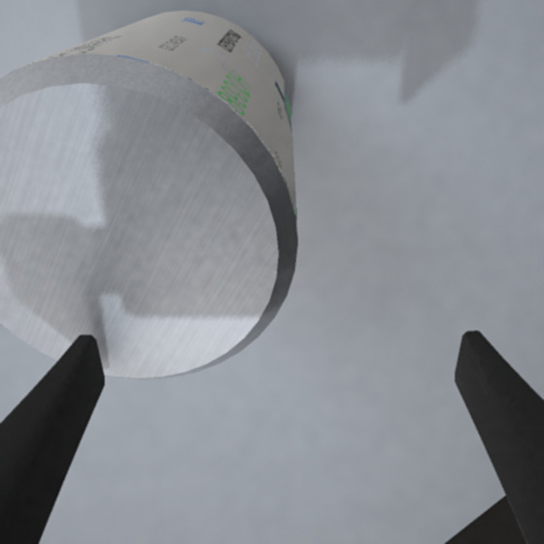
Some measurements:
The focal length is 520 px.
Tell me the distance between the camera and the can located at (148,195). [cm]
Roughly 10.0 centimetres.
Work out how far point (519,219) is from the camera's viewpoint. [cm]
Roughly 22.0 centimetres.
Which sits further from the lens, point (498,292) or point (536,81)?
Point (498,292).
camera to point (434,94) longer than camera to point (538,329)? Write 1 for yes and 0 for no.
0
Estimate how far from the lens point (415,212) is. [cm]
Roughly 21.9 centimetres.
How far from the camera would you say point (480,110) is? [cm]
Roughly 19.8 centimetres.
